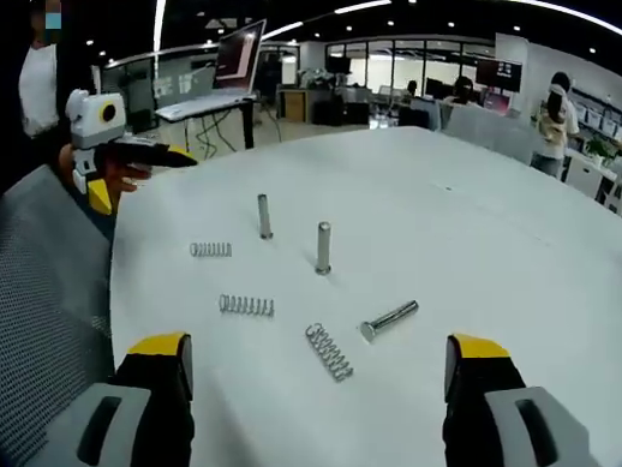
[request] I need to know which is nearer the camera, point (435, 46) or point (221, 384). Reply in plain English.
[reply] Of point (435, 46) and point (221, 384), the lower depth value goes to point (221, 384).
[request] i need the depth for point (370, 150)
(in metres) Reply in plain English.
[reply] In camera coordinates, point (370, 150) has a depth of 0.667 metres.
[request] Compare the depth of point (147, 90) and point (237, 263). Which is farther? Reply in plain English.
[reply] Given point (147, 90) and point (237, 263), the farther one from the lens is point (147, 90).
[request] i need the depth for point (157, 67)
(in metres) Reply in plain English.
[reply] The scene depth at point (157, 67) is 3.701 metres.
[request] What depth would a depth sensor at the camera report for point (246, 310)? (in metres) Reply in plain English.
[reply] The scene depth at point (246, 310) is 0.223 metres.
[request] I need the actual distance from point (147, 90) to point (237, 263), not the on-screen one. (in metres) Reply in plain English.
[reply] distance from point (147, 90) to point (237, 263) is roughly 5.640 metres
